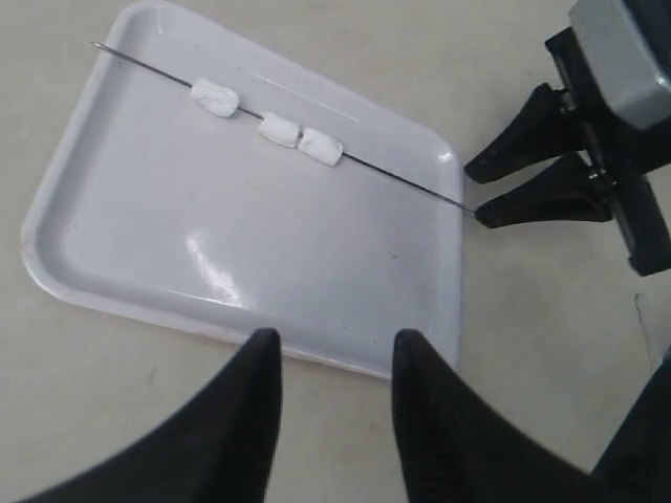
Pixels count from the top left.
Operator: From the camera, how far is the spot at (523, 356), in cm? Tell me briefly.
Robot: Roughly 37.8 centimeters from the viewpoint.
Operator: I'm trying to figure out if the spot at (423, 428) or the spot at (433, 131) is closer to the camera. Which? Tell me briefly.
Robot: Looks like the spot at (423, 428).
Operator: Tell me the distance between the camera and the spot at (421, 147). (in cm) Tell me briefly.
Robot: 39.7 centimeters from the camera.
Operator: Depth check: which is nearer the camera, the spot at (382, 153) or the spot at (311, 292)? Tell me briefly.
Robot: That's the spot at (311, 292).
